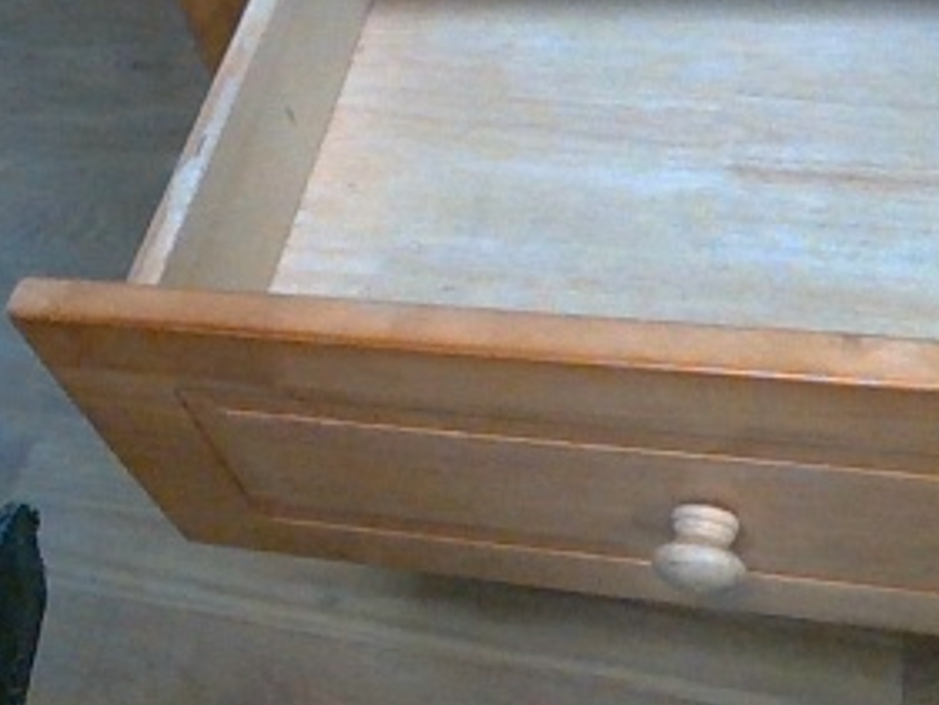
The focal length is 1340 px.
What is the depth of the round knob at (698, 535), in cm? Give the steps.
True size ~ 2.4 cm
Opposite edges: (698, 502), (698, 593)
Size in pixels = 593 - 502 = 91 px
Distance from the camera = focal length * true size / size in pixels = 1340 * 2.4 / 91 = 35.3 cm
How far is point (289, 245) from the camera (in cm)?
49.1
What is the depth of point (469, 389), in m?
0.337
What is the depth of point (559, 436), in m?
0.347
